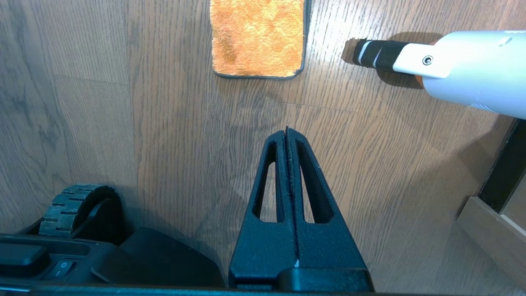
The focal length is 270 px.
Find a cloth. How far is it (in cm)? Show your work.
Location: (258, 39)
Edges: (212, 39), (306, 39)
Apparent span = 306 - 212 = 94 px
Actual span ~ 14.1 cm
Depth = focal length * actual span / apparent span = 270 * 14.1 / 94 = 40.5 cm
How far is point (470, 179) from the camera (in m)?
0.469
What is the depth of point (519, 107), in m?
0.227
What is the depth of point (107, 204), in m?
0.462
